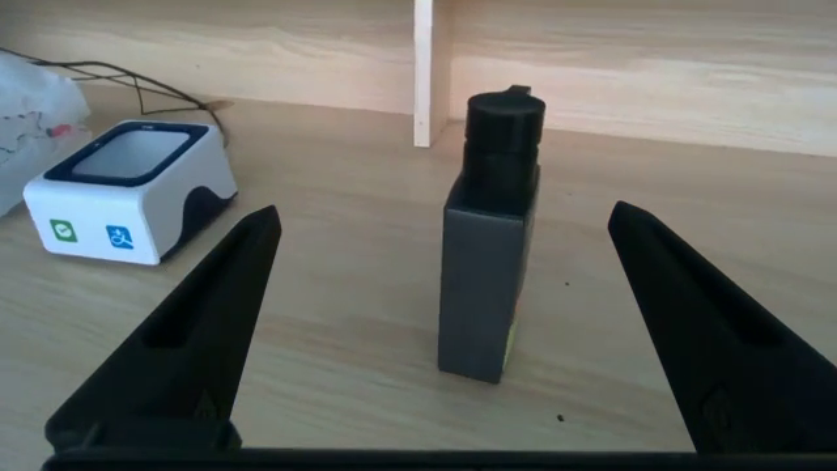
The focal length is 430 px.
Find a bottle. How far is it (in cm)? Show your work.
Location: (492, 291)
Opposite edges: (443, 224), (530, 238)
Span in pixels = sqrt((530 - 443)^2 + (238 - 224)^2) = 88 px
Real span ≈ 3.7 cm
Distance = focal length * real span / span in pixels = 430 * 3.7 / 88 = 18.1 cm
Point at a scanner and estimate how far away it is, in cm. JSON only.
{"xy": [124, 206], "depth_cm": 29.2}
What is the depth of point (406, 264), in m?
0.337
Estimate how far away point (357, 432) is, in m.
0.235
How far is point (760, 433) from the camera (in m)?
0.070
